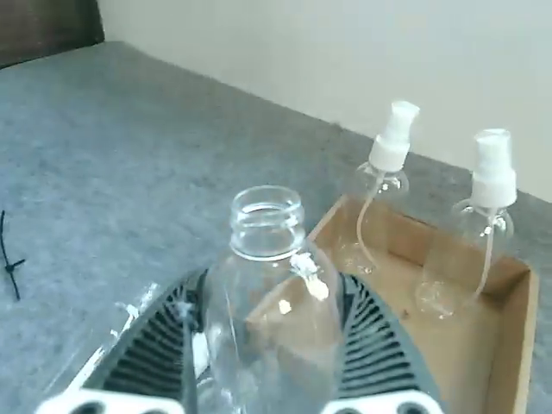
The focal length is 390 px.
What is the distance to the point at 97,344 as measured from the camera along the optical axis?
0.819 ft

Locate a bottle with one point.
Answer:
(268, 250)

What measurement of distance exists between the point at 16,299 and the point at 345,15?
1.323 feet

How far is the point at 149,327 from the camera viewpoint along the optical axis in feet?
0.30

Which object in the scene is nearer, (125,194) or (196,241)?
(196,241)

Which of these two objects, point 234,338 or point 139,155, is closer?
point 234,338

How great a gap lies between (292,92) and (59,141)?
28.0 cm

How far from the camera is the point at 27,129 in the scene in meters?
0.44

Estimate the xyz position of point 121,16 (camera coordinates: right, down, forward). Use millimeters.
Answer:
(-264, -305, 624)

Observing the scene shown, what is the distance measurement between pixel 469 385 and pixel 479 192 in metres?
0.12

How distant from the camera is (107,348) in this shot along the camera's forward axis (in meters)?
0.25

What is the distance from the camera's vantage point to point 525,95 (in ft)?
1.21

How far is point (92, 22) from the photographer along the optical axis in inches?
25.33

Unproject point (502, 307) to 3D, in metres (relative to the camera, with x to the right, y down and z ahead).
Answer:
(0.161, 0.074, 0.291)

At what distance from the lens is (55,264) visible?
0.30 meters

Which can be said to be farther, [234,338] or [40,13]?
[40,13]

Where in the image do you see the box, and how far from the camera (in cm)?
[511,341], 24.6 cm

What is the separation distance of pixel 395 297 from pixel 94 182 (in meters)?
0.29

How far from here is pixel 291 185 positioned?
39.2cm
